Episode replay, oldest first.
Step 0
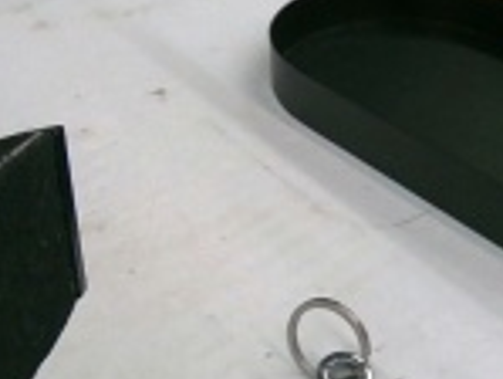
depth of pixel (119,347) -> 26.6 centimeters.
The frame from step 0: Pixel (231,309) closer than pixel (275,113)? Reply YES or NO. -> YES.
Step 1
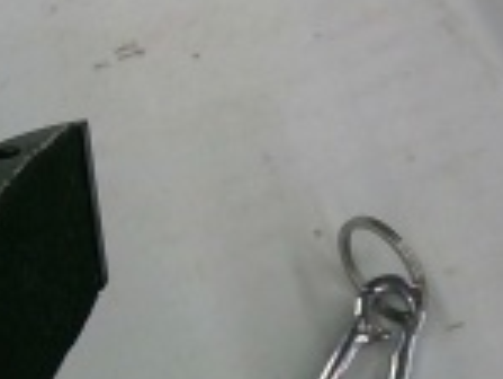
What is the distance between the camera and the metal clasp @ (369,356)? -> 19.3 centimeters.
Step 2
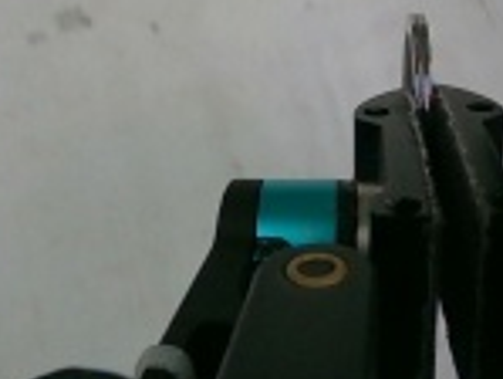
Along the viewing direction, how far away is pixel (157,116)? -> 17.7 centimeters.
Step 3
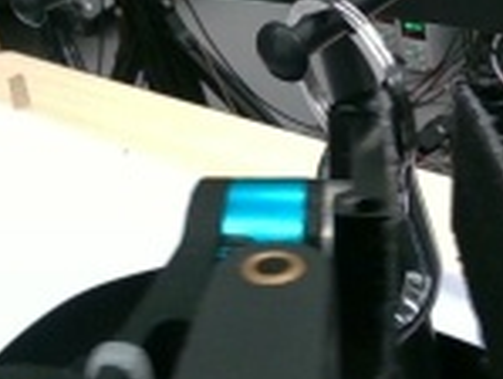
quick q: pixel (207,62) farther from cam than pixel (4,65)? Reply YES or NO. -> YES.
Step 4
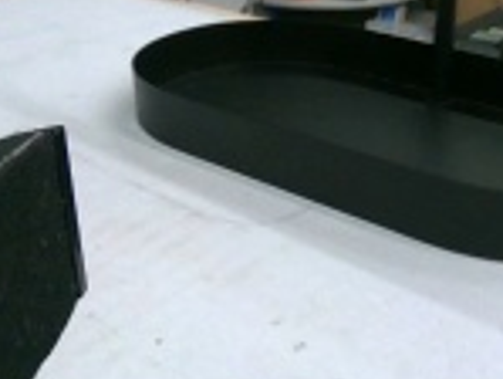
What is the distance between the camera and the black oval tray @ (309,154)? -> 31.1 centimeters.
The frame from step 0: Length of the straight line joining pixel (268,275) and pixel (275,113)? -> 12.0 centimeters.
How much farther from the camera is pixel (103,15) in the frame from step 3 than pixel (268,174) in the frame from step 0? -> 159.0 centimeters.
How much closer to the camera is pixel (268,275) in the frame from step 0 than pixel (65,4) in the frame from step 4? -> 35.9 centimeters.
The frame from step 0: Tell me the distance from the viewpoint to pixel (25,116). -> 39.2 centimeters.
